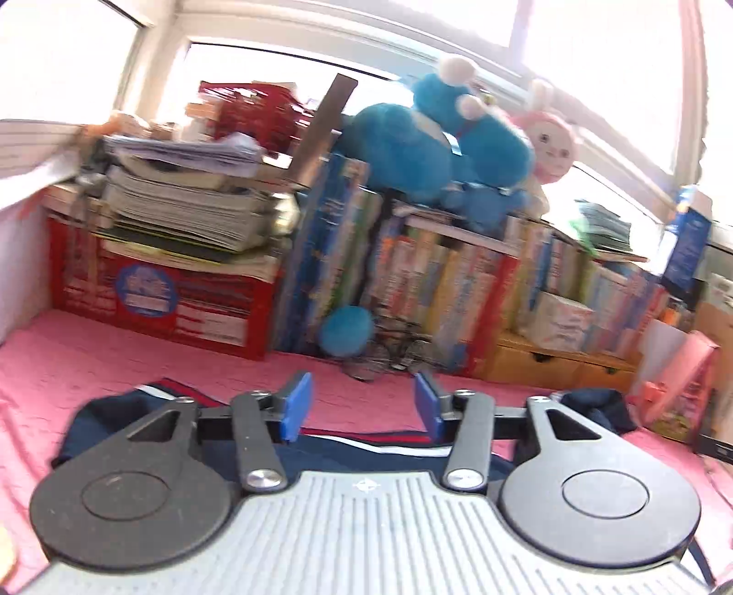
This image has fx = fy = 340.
Checking: how far is the surface at (313, 286) from my camera right now? About 45.4 centimeters.
Camera distance of the surface at (188, 539)? About 4.0 centimeters.
What's the depth to the red box at (161, 302)? About 40.4 centimeters.
